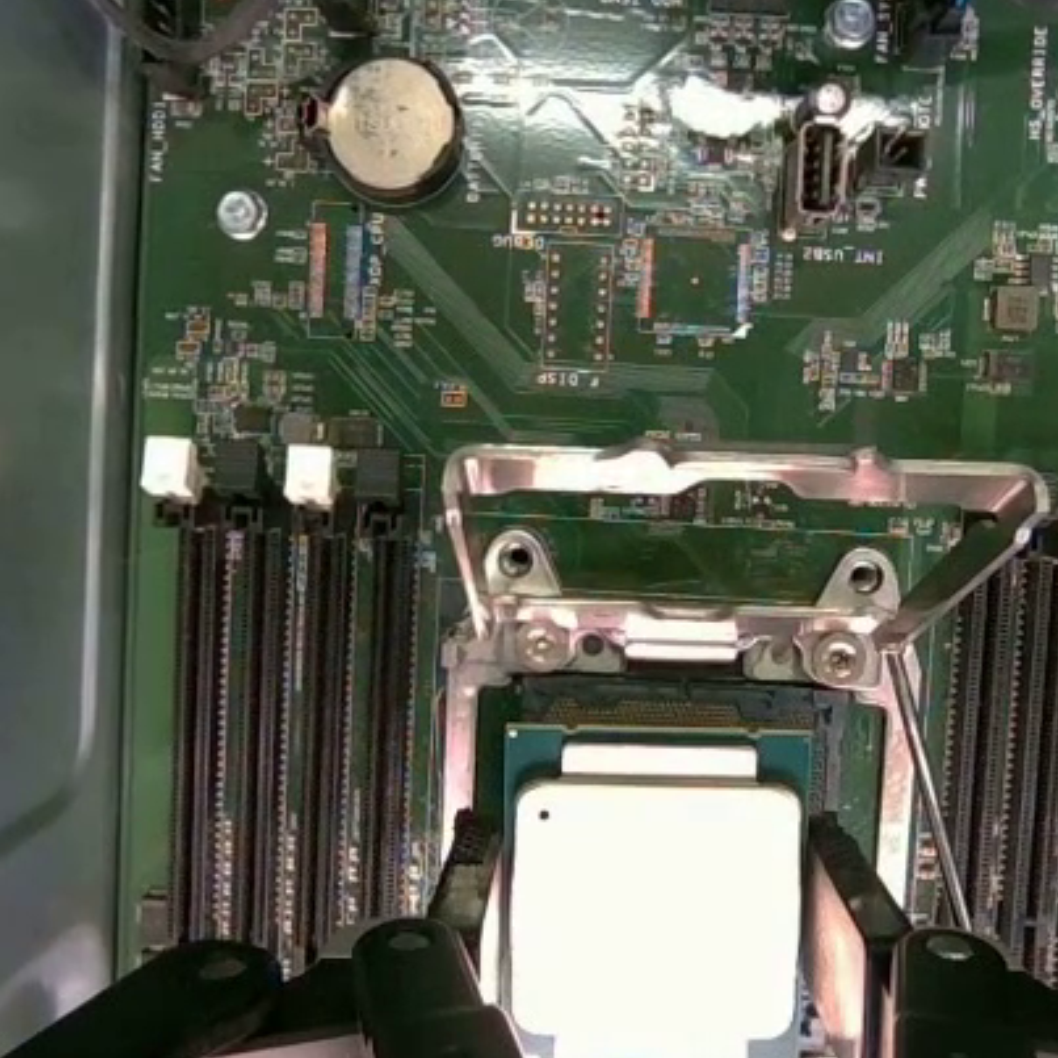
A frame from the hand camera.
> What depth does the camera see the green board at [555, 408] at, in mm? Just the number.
168
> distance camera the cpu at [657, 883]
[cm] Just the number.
14.8
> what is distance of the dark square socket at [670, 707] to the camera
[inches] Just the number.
6.3
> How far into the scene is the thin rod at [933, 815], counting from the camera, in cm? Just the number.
16.8
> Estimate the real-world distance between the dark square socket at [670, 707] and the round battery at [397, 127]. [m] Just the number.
0.099
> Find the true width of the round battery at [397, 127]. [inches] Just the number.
0.9
